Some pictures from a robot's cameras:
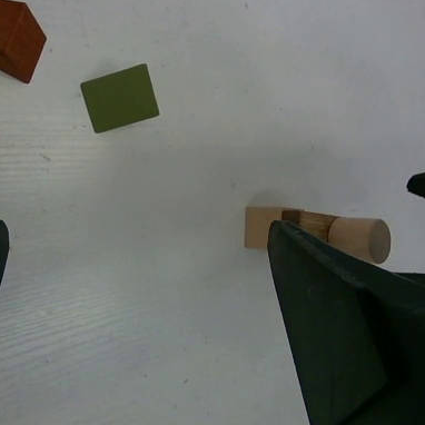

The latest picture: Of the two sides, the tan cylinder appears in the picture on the right.
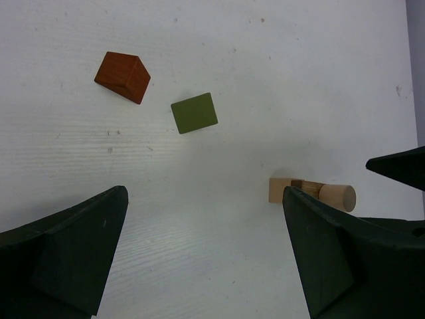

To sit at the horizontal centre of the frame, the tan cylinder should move left.
